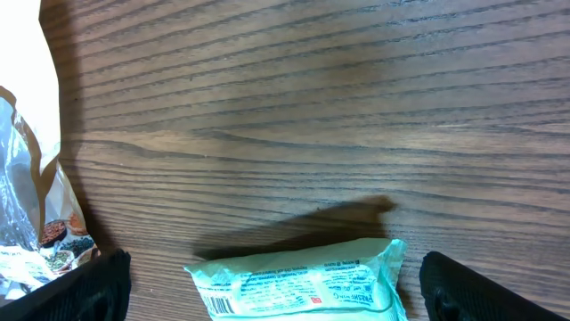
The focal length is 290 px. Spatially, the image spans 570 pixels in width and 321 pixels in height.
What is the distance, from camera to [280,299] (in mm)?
149

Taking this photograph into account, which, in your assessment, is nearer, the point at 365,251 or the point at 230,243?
the point at 365,251

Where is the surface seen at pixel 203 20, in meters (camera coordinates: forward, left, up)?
(0.137, 0.038, 0.066)

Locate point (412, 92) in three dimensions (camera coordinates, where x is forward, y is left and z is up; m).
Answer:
(0.128, -0.058, 0.030)

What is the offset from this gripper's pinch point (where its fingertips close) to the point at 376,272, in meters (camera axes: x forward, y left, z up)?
(0.035, -0.042, -0.016)

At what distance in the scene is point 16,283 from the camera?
7.73 inches

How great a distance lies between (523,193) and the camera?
0.430 feet

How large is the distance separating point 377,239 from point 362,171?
1.30 inches

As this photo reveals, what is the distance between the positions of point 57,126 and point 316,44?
0.476 feet

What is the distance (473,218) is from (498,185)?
2.0 cm

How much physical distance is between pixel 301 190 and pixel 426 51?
87mm

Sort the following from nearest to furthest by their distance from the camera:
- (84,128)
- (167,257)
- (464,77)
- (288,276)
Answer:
(464,77) → (288,276) → (84,128) → (167,257)

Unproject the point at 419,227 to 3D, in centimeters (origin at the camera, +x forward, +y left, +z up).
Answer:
(14.8, -7.0, -3.5)

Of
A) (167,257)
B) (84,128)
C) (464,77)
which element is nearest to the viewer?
(464,77)

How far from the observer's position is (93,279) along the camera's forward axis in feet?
0.25

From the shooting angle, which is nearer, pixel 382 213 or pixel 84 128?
pixel 382 213

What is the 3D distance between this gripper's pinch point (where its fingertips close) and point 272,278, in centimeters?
5.9

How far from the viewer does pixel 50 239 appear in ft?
0.55

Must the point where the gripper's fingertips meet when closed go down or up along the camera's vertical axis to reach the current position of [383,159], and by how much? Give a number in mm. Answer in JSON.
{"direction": "up", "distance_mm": 35}

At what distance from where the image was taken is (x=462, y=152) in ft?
0.43

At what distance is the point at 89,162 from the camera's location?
182mm

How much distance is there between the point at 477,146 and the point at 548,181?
3.4 centimetres

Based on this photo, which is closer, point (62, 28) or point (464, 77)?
point (464, 77)

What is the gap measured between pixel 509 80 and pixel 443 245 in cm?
8.3

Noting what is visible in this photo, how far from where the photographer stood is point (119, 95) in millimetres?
161

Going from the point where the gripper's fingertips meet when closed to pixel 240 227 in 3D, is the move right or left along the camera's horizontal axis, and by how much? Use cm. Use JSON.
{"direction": "left", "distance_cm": 2.5}

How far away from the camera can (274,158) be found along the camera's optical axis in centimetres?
15.3
